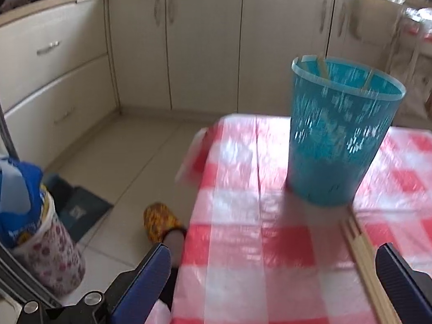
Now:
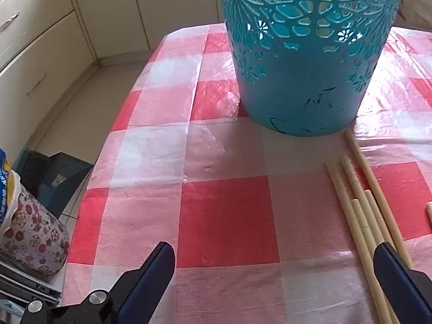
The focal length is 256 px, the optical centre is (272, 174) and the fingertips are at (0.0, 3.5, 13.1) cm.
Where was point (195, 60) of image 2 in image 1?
[251, 147]
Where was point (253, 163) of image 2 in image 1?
[299, 218]
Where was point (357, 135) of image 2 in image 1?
[354, 207]
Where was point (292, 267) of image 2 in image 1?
[323, 270]
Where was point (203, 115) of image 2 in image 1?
[265, 187]
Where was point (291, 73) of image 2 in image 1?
[324, 173]
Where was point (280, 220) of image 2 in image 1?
[316, 248]
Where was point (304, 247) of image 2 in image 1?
[329, 260]
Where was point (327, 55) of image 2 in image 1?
[345, 167]
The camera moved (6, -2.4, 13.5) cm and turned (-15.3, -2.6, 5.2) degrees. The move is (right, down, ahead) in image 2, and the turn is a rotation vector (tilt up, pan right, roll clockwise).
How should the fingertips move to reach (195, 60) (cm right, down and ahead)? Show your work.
In image 1: (251, 147)
Lens distortion: too large to triangulate
Depth by eye: about 24.6 cm
Right of the camera: about -8.1 cm
Down from the camera: about -12.1 cm
From the fingertips = (right, down, depth) - fingertips = (-8.1, -12.1, 24.6) - (0.0, 3.5, 13.1) = (-8.1, -15.6, 11.5) cm
Would closing now pinch that exact spot? no
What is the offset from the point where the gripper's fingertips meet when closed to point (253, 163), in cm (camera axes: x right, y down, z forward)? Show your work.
In image 1: (299, 218)
Lens distortion: small
With the camera's turn undone = (299, 218) rotated by (15.3, 2.6, -5.2) degrees = (311, 146)
Disparity in x = 311 - 253 = 58 px
Pixels from centre = 311 - 272 = 39 px
Depth = (focal length * move right - pixels from centre * move ahead) / disparity = (256 * 6 - 39 * 13.5) / 58 = (1536 - 526.5) / 58 = 1009.5 / 58 = 17.4 cm
Right of the camera = (x - centre x) * depth / focal length = (253 - 272) * 17.4 / 256 = -1.3 cm
Down from the camera = (y - centre y) * depth / focal length = (163 - 174) * 17.4 / 256 = -0.7 cm
From the fingertips = (right, down, depth) - fingertips = (-1.3, -0.7, 17.4) - (0.0, 3.5, 13.1) = (-1.3, -4.2, 4.3) cm
Would closing now pinch that exact spot? no
